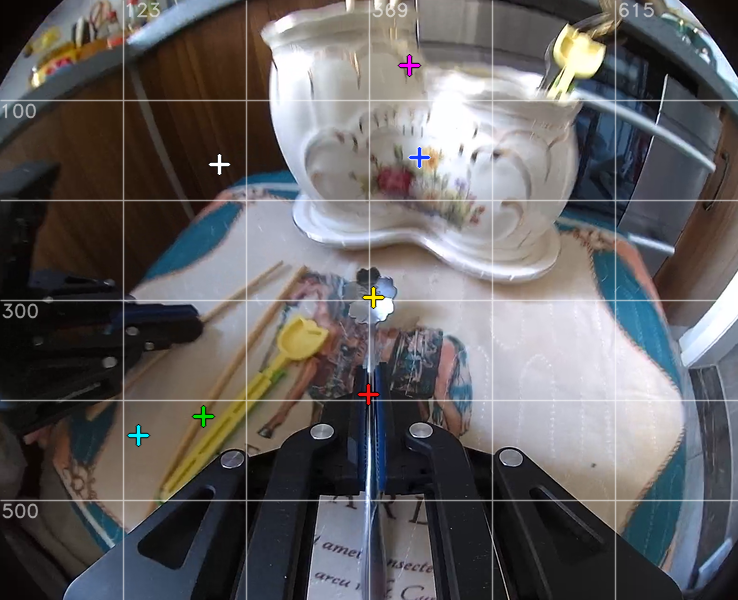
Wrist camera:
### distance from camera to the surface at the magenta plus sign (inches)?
~4.0 inches

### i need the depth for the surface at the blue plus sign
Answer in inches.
~4.8 inches

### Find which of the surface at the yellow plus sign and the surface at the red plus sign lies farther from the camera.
the surface at the yellow plus sign

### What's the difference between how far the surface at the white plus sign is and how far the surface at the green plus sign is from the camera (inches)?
~11.8 inches

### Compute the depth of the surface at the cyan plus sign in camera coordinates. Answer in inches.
~4.7 inches

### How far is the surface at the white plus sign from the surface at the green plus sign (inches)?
~18.3 inches

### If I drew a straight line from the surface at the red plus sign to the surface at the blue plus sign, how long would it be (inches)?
~4.1 inches

